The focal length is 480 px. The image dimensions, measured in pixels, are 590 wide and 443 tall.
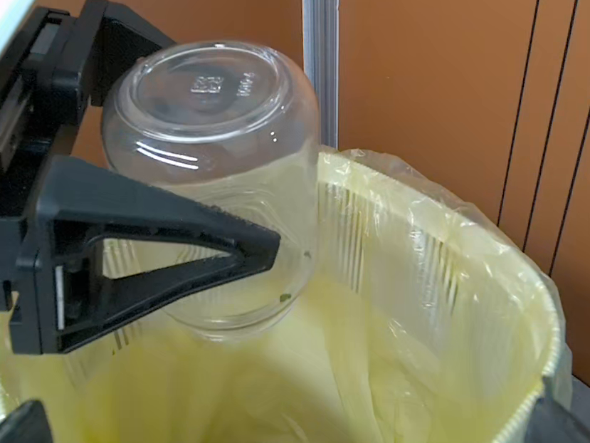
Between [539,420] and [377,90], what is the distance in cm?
67.1

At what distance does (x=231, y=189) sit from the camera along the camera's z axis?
17.4 cm

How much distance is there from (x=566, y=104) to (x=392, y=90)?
0.258 m

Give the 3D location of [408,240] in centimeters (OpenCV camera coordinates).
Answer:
(7.8, 1.0, 33.3)

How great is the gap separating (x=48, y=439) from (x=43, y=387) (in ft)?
0.564

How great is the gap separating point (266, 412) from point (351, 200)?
21.4 centimetres

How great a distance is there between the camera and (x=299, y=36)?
2.459 ft

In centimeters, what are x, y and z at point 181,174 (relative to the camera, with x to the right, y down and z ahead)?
(-4.0, -1.7, 16.9)

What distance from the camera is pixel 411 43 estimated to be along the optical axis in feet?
2.087

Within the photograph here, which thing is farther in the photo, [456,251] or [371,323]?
[371,323]

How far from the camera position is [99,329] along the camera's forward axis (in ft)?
0.569

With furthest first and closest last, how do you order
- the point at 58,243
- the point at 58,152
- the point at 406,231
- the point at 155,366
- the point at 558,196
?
the point at 558,196 → the point at 155,366 → the point at 406,231 → the point at 58,152 → the point at 58,243

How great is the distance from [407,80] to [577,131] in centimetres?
24.0

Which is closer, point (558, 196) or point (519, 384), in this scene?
point (519, 384)

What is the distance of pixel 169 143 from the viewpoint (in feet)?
0.544

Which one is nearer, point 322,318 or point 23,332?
point 23,332

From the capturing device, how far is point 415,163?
71.5cm

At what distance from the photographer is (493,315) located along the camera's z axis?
0.278 m

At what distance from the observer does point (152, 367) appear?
1.223ft

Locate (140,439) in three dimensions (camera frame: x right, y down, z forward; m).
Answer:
(-0.117, 0.149, 0.383)

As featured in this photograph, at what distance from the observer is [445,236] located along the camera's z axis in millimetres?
308

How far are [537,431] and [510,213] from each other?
551 mm

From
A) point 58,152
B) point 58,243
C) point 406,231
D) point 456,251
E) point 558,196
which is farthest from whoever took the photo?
point 558,196
